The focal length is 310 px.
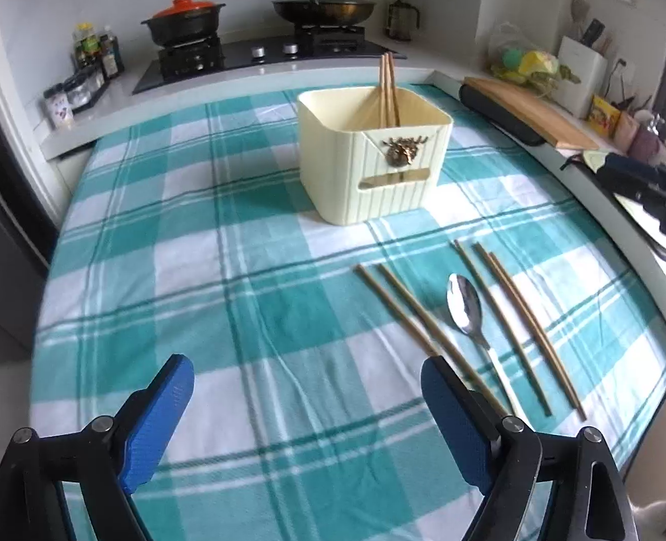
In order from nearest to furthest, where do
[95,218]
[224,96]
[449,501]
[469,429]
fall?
1. [469,429]
2. [449,501]
3. [95,218]
4. [224,96]

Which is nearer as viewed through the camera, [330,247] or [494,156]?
[330,247]

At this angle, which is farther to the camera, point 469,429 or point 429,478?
point 429,478

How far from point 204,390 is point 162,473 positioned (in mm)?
86

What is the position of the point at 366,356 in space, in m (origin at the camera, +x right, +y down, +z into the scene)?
(0.031, 0.076, 0.274)

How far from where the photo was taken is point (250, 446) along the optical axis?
0.710 ft

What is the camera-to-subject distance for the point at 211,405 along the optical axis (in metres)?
0.23

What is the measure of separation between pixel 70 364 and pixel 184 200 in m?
0.26

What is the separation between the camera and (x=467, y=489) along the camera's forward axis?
19.7cm

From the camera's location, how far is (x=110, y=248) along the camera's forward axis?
334mm

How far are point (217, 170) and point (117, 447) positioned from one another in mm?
446

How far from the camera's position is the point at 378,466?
213mm

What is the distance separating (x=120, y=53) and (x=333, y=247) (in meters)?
1.15

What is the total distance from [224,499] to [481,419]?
0.21 meters

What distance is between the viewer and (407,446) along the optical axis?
8.80 inches

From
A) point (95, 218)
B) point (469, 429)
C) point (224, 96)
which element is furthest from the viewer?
point (224, 96)

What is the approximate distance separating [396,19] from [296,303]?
1252mm

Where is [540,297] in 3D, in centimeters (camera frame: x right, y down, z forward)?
(25.5, 3.2, 32.3)

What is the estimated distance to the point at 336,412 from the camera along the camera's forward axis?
241 millimetres

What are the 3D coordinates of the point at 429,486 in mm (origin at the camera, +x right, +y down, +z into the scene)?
(82, 172, 201)

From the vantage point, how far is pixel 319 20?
27.16 inches

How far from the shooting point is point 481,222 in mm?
398
